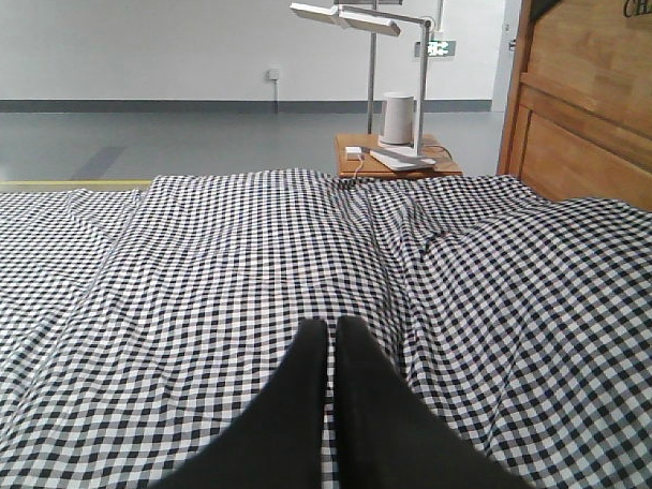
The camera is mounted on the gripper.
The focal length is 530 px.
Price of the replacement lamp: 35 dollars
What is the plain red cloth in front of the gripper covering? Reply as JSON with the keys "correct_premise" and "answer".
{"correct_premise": false, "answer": "The cloth isn't plain red; it has a black and white check pattern, and what lies under it can't be seen."}
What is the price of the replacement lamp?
35 dollars
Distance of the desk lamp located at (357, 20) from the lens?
137.0 centimeters.
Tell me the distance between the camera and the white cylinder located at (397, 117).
184.7 centimeters.
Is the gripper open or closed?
Closed, or very nearly
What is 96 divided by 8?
12
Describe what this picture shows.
A dark gripper points out over a rumpled checked cloth, with a small wooden surface holding a white cylinder and a lamp beyond it, in a room with a pale wall.
